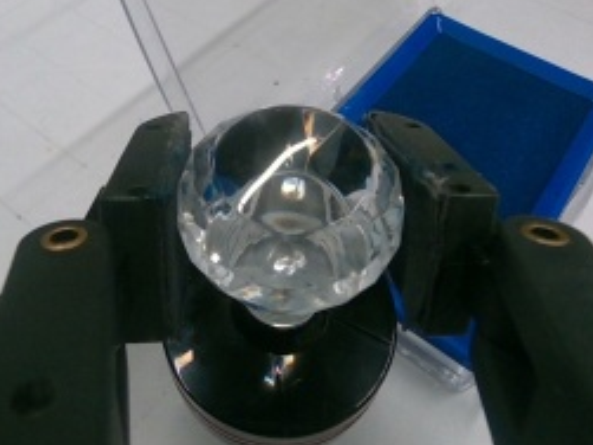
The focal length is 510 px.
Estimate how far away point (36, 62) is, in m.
0.23
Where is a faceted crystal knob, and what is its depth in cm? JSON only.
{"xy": [320, 252], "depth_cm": 8.6}
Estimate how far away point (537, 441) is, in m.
0.06
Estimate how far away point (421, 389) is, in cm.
14.9
